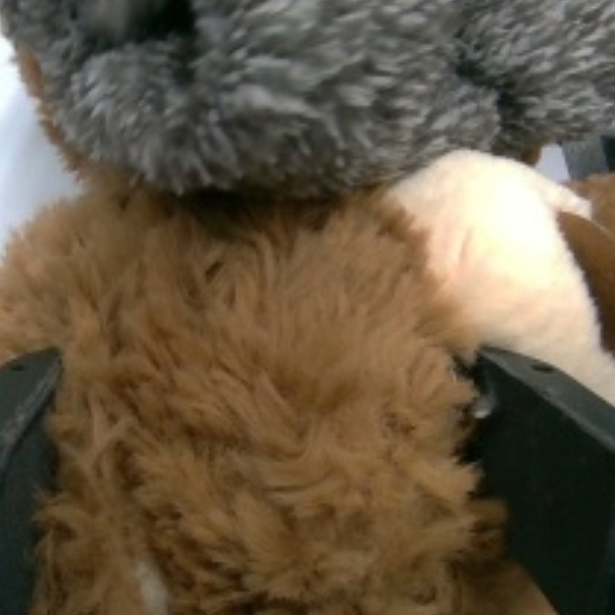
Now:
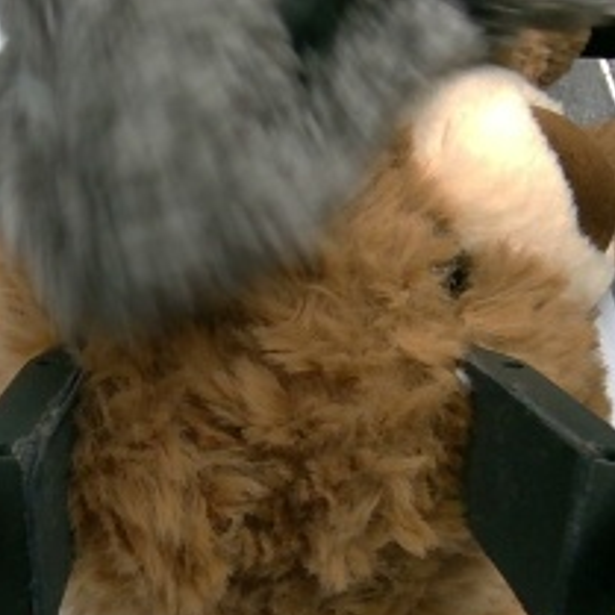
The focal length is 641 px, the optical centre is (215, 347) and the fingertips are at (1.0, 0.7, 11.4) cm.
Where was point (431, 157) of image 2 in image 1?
[448, 270]
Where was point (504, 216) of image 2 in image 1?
[522, 337]
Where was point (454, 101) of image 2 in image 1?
[473, 206]
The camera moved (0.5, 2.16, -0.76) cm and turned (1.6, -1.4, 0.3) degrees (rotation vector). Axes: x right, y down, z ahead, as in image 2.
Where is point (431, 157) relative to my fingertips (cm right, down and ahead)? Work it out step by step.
In image 1: (448, 270)
Lens distortion: small
With the camera's turn undone = (448, 270) rotated by (-1.6, 1.4, -0.3) degrees = (465, 286)
Disparity in y = 286 − 157 = 129 px
Pixels from centre = 286 − 347 = -61 px
Depth = (focal length × move down − pixels from centre × move ahead) ÷ disparity = (641 × 2.16 − (-61) × (-0.76)) ÷ 129 = (1384.56 − 46.36) ÷ 129 = 1338.2 ÷ 129 = 10.4 cm
Right of the camera = (x − centre x) × depth ÷ focal length = (431 − 215) × 10.4 ÷ 641 = 3.5 cm
Down from the camera = (y − centre y) × depth ÷ focal length = (157 − 347) × 10.4 ÷ 641 = -3.1 cm
From the fingertips = (right, down, depth) − fingertips = (3.5, -3.1, 10.4) − (1.0, 0.7, 11.4) = (2.5, -3.8, -1.0) cm
Between the fingers? no
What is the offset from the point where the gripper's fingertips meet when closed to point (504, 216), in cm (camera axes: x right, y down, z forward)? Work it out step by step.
In image 1: (522, 337)
Lens distortion: small
With the camera's turn undone = (522, 337) rotated by (-1.6, 1.4, -0.3) degrees = (541, 353)
Disparity in y = 353 − 216 = 137 px
Pixels from centre = 353 − 347 = 6 px
Depth = (focal length × move down − pixels from centre × move ahead) ÷ disparity = (641 × 2.16 − 6 × (-0.76)) ÷ 137 = (1384.56 − (-4.56)) ÷ 137 = 1389.12 ÷ 137 = 10.1 cm
Right of the camera = (x − centre x) × depth ÷ focal length = (504 − 215) × 10.1 ÷ 641 = 4.6 cm
Down from the camera = (y − centre y) × depth ÷ focal length = (216 − 347) × 10.1 ÷ 641 = -2.1 cm
From the fingertips = (right, down, depth) − fingertips = (4.6, -2.1, 10.1) − (1.0, 0.7, 11.4) = (3.6, -2.8, -1.3) cm
Between the fingers? no
